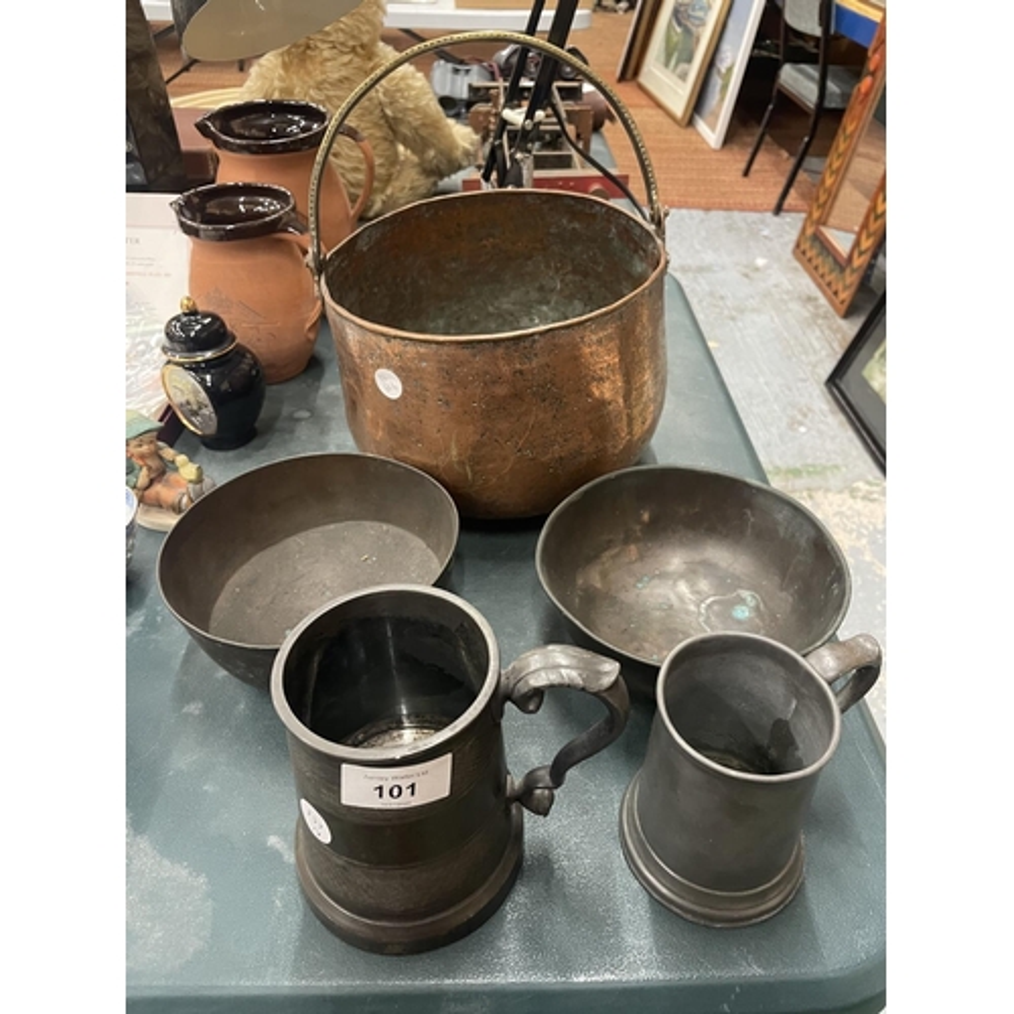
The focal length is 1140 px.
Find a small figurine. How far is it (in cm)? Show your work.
Location: (159, 475)
Edge pixels: (130, 410), (177, 520)
Size in pixels = sqrt((177 - 130)**2 + (520 - 410)**2) = 120 px
Real size ~ 8.4 cm
Distance from the camera = focal length * real size / size in pixels = 1140 * 8.4 / 120 = 79.8 cm
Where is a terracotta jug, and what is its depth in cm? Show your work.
Location: (254, 270)
Edge pixels: (215, 183), (297, 374)
Size in pixels = sqrt((297 - 215)**2 + (374 - 183)**2) = 208 px
Real size ~ 16.0 cm
Distance from the camera = focal length * real size / size in pixels = 1140 * 16.0 / 208 = 87.7 cm
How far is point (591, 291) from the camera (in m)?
0.889
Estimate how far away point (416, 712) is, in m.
0.658
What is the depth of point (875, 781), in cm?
66.8
